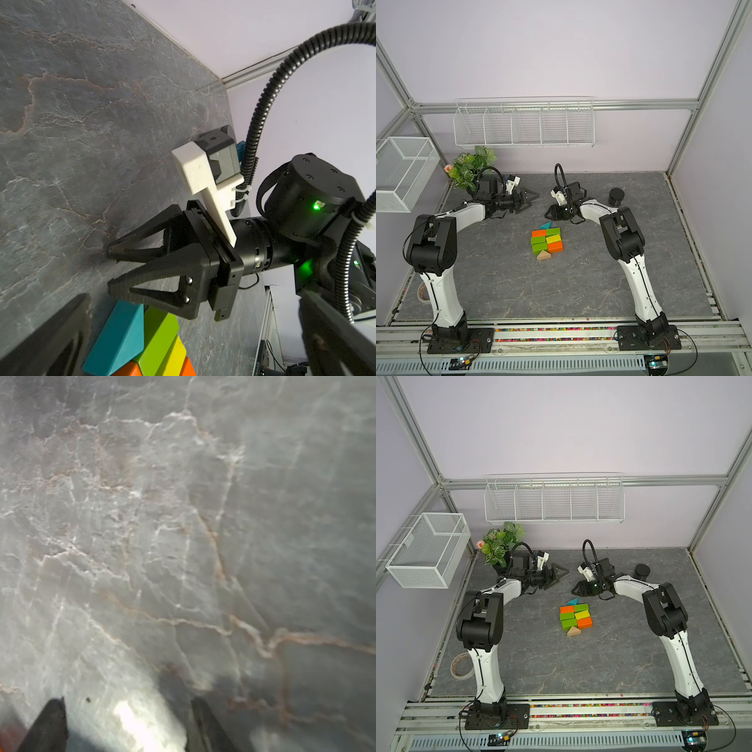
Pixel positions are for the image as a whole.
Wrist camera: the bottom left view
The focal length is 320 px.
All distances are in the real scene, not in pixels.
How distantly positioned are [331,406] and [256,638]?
2.45 inches

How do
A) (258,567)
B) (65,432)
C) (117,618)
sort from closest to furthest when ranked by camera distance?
(258,567)
(117,618)
(65,432)

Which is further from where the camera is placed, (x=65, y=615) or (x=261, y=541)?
(x=65, y=615)

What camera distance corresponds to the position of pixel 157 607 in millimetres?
111

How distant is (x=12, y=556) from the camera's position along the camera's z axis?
15.3cm

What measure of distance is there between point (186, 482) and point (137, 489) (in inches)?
0.81

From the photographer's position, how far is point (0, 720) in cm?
14.6

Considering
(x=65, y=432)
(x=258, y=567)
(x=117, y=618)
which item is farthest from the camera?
(x=65, y=432)

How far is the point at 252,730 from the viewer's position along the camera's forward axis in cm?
9.6

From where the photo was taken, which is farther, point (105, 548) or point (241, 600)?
point (105, 548)

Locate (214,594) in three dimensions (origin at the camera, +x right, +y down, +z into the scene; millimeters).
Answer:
(7, 8, 103)

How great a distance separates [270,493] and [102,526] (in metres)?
0.065

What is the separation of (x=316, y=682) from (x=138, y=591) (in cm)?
5.8

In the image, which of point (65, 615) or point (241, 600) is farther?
point (65, 615)

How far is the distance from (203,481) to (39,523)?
0.286 ft

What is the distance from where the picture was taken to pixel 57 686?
0.131m

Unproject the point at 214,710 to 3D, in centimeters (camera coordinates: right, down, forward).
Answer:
(0.6, 4.0, 10.0)

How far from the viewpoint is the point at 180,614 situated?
107 mm

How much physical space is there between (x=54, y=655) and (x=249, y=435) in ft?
0.366

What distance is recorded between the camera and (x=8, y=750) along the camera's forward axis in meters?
0.142

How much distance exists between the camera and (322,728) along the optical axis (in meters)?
0.089

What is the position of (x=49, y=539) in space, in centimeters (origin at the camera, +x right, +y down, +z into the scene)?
(-6.6, -1.1, 14.0)

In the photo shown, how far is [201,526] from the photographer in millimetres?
106
